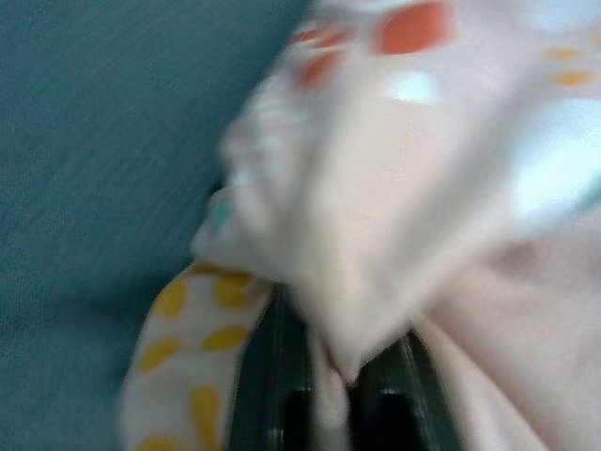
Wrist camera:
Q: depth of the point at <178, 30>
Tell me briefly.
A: 17.2 centimeters or so.
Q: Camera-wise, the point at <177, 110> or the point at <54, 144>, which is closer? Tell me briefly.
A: Going with the point at <54, 144>.
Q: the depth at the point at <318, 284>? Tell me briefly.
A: 6.8 centimeters, roughly.
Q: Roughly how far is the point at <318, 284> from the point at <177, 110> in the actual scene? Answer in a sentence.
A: I get 14.1 centimeters.
